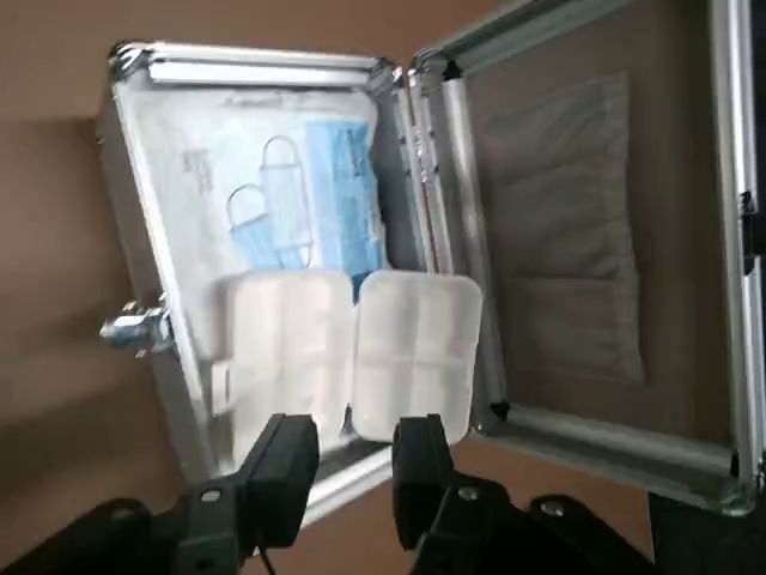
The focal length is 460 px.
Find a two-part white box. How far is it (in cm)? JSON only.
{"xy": [415, 340], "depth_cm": 28.4}
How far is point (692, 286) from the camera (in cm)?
21.5
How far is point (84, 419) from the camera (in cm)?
28.4
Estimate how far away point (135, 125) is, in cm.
20.9
